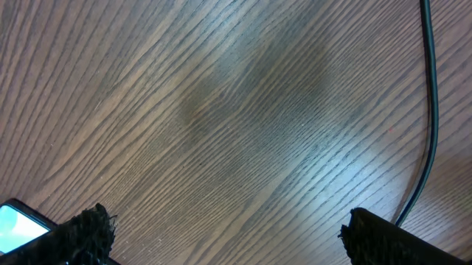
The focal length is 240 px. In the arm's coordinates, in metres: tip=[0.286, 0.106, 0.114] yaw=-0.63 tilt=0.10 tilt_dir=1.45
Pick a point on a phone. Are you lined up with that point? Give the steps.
Phone: pixel (25, 224)
Where the gripper would land: (241, 124)
Gap right in the picture ≈ -0.231 m
Gap up in the picture ≈ -0.118 m
Picture right, in the arm's axes = (cos(yaw), sin(yaw)) = (cos(-0.63), sin(-0.63)) = (0.808, -0.589)
Picture up, in the arm's axes = (-sin(yaw), cos(yaw)) = (0.589, 0.808)
Move = gap right × picture right + gap up × picture up = -0.231 × (0.808, -0.589) + (-0.118) × (0.589, 0.808) = (-0.256, 0.041) m
Target = tip + move = (0.286, 0.106) + (-0.256, 0.041) = (0.030, 0.147) m
Distance to move = √((-0.256)² + 0.041²) = 0.259 m
Lined up (within 0.02 m)? 0.259 ≥ 0.02, so no
